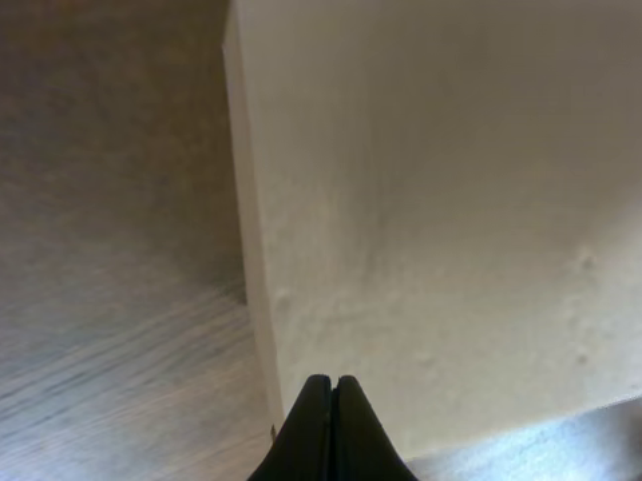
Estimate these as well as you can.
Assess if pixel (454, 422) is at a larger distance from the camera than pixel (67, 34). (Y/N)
N.

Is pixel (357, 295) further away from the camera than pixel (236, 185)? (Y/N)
N.

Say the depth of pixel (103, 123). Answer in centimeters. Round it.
20

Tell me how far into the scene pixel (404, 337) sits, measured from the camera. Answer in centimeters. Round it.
13

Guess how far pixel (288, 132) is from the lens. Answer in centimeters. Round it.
12

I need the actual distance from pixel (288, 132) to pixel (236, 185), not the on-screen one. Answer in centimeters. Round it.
11

